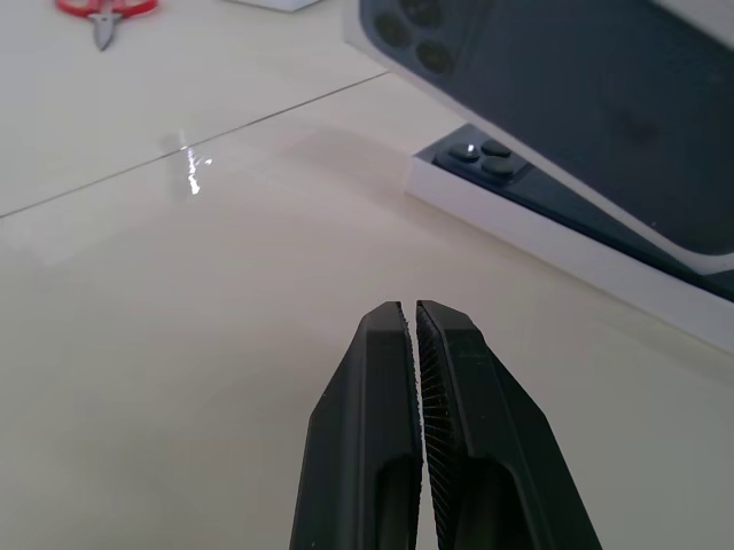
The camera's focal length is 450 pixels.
depth to the spot at pixel (451, 319): 84 mm
the spot at pixel (397, 321) / the spot at pixel (462, 146) distance: 176 mm
depth reading for the spot at pixel (494, 116): 154 mm
3D dist the spot at pixel (494, 116) to the spot at pixel (497, 196): 68 mm
estimated depth of the spot at pixel (397, 321): 82 mm
the spot at pixel (462, 146) camera distance: 235 mm
